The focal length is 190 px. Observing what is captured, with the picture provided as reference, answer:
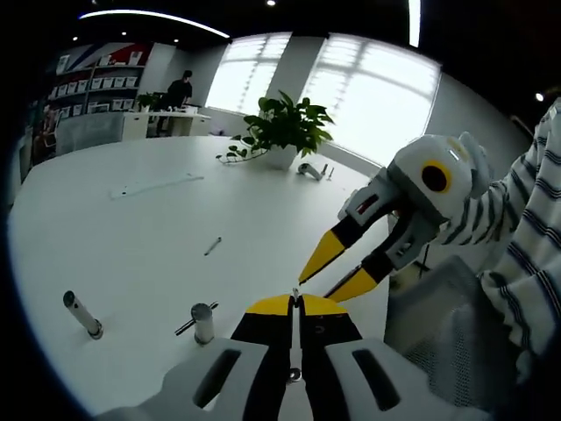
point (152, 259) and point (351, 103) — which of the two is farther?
point (351, 103)

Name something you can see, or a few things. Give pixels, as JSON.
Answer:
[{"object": "cotter pin", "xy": [296, 295]}]

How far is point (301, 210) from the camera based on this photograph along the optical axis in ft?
1.733

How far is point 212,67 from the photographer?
9.342 feet

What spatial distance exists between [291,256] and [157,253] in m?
0.235

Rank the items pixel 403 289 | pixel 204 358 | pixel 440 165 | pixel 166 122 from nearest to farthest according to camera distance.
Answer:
1. pixel 204 358
2. pixel 440 165
3. pixel 403 289
4. pixel 166 122

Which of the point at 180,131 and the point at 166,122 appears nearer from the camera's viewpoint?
the point at 180,131

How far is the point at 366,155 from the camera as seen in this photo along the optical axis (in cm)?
217.5

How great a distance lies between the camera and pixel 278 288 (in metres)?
0.260

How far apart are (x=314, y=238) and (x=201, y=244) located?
24.6 centimetres

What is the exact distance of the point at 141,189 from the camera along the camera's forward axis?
340 millimetres

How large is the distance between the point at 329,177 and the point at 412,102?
74.66 inches

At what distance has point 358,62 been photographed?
5.870ft

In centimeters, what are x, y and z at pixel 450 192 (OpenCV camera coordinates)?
(11.8, -1.6, 10.2)

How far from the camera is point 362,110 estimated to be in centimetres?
202.3

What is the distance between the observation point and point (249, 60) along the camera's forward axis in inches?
98.79

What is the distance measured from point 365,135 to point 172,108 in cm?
328.2

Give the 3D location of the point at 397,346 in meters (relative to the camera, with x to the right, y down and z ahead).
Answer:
(0.166, 0.211, 0.204)
